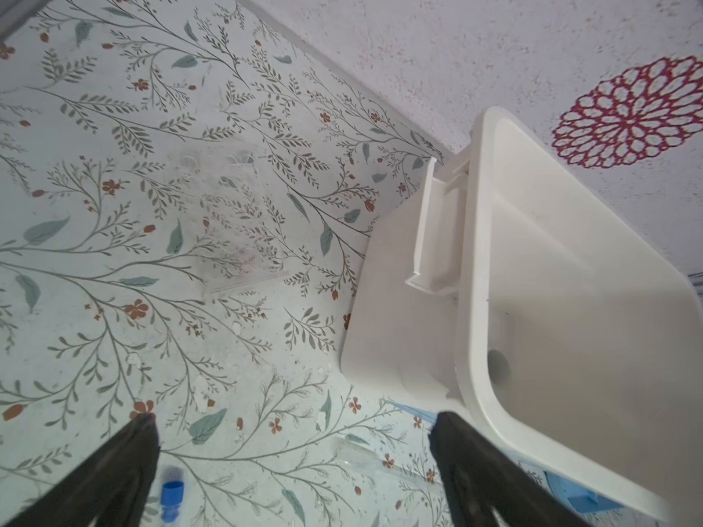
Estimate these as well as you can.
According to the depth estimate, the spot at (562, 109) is 50.3 cm from the camera.
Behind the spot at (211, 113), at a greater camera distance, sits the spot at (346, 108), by 12.5 cm.
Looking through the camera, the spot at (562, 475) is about 17.7 cm away.
